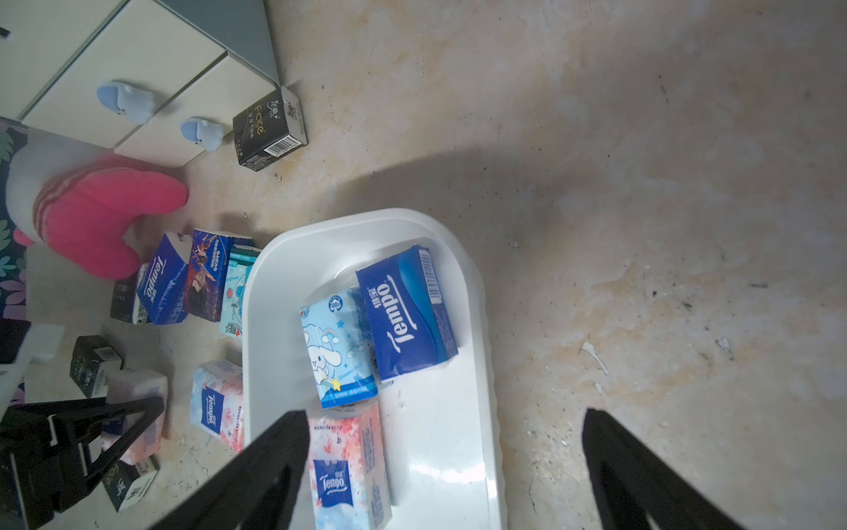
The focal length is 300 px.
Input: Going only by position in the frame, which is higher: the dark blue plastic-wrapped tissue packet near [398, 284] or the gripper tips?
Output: The dark blue plastic-wrapped tissue packet near [398, 284].
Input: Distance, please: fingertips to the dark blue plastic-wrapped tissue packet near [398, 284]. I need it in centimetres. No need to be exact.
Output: Roughly 10 centimetres.
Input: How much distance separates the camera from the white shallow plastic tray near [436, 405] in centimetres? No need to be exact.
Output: Roughly 21 centimetres.
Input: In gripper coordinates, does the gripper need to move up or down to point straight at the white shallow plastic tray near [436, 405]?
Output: Down.
